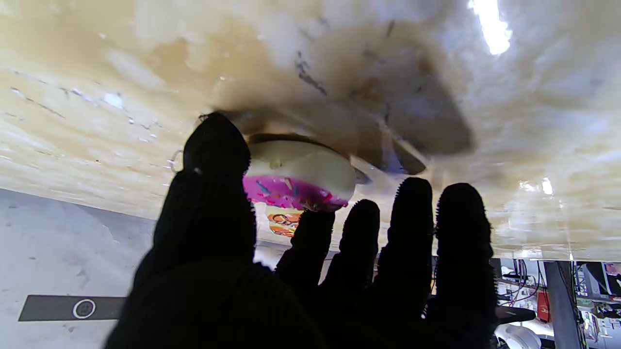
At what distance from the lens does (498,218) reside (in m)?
0.191

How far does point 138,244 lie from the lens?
0.534m

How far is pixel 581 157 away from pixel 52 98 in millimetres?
217

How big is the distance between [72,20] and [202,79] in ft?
0.115

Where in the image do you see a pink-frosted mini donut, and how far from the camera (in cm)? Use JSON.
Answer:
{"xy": [296, 177], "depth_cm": 10.2}

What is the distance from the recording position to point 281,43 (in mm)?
69

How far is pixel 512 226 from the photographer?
0.207 m

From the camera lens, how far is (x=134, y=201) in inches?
12.94

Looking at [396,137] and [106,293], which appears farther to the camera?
[106,293]

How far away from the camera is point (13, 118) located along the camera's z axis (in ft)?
0.449

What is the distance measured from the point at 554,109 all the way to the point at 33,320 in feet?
2.150

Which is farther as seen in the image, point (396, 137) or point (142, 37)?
point (396, 137)

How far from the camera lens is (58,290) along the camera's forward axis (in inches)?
17.19

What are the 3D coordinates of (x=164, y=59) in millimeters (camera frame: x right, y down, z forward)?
(-44, -36, 80)

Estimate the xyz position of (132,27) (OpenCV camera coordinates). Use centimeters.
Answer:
(-4.7, -4.1, 7.0)

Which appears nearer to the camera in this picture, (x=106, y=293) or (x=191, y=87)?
(x=191, y=87)

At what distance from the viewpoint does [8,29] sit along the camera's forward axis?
0.251 feet

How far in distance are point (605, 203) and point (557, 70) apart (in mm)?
130
